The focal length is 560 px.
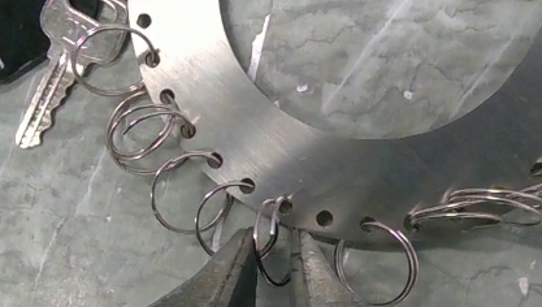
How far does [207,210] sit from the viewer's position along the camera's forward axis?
0.527 ft

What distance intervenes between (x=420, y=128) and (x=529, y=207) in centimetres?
3.4

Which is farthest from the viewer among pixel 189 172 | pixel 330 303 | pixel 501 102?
pixel 189 172

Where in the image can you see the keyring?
[202,56]

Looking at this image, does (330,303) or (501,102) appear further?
(501,102)

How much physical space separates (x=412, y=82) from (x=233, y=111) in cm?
4.9

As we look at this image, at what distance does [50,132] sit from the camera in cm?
17.1

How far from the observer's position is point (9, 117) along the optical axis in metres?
0.17

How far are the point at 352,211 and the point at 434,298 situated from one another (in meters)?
0.03

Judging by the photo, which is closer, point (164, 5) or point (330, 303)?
point (330, 303)

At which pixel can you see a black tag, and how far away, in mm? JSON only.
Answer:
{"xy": [0, 37], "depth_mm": 169}

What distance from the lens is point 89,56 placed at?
16.9cm

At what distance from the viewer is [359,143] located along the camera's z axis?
14.9 centimetres

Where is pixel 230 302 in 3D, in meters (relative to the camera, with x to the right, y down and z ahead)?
(-0.007, 0.025, 0.094)

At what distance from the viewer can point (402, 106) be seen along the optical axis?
15.1 cm

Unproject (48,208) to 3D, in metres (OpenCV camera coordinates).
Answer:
(-0.067, 0.017, 0.171)

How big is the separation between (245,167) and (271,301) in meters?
0.04

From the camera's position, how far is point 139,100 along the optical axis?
166mm

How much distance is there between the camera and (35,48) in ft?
0.56
